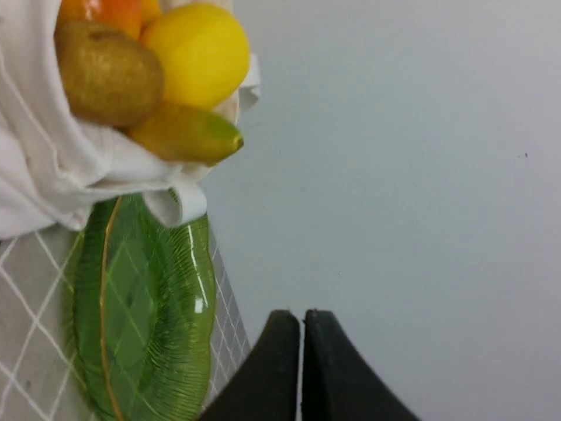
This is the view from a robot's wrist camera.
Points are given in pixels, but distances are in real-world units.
Give me the direct distance from pixel (433,386) to pixel (117,29).
Answer:
742 mm
Give me the depth of pixel (194,259).
Answer:
513 mm
Can you estimate how far pixel (504,221) is from pixel (418,48)?
Answer:
244 mm
Let me know the depth of pixel (360,19).
Answer:
509 mm
